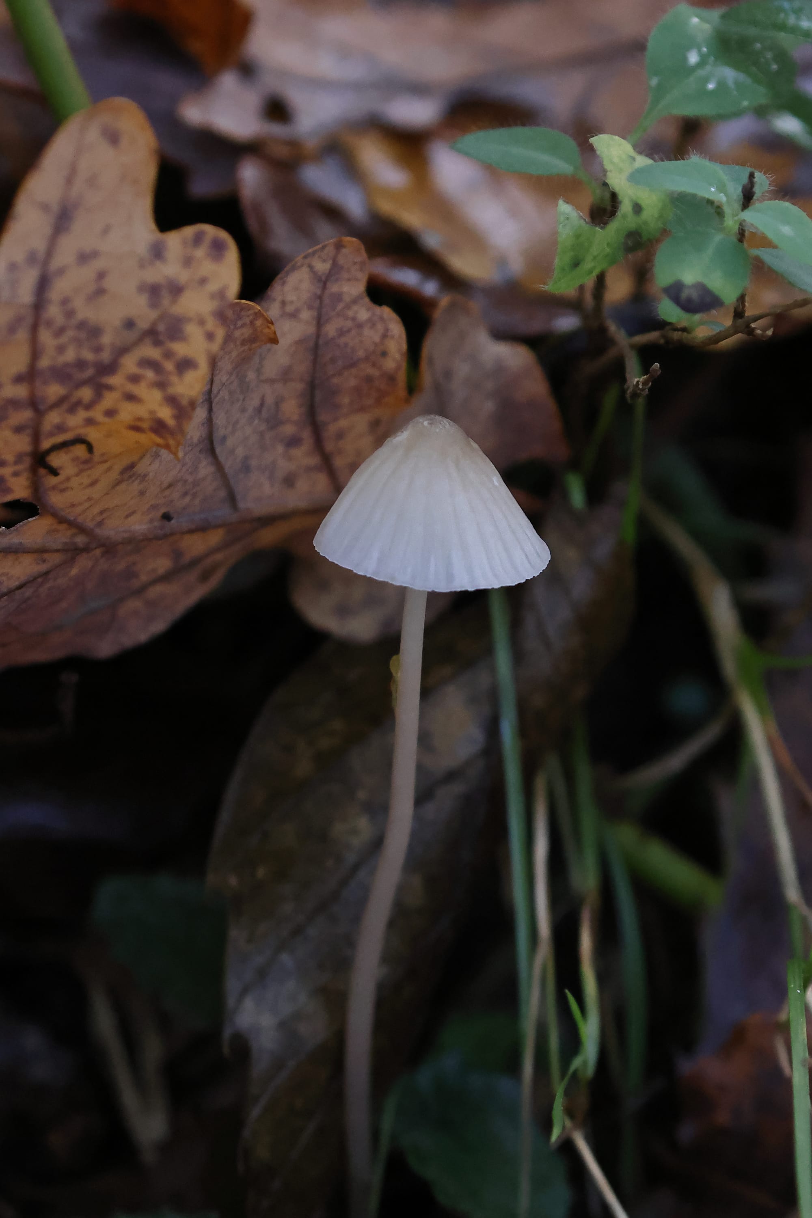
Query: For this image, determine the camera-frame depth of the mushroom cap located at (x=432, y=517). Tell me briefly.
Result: About 106 mm.
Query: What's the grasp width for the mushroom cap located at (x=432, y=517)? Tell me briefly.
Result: Approximately 18 mm.
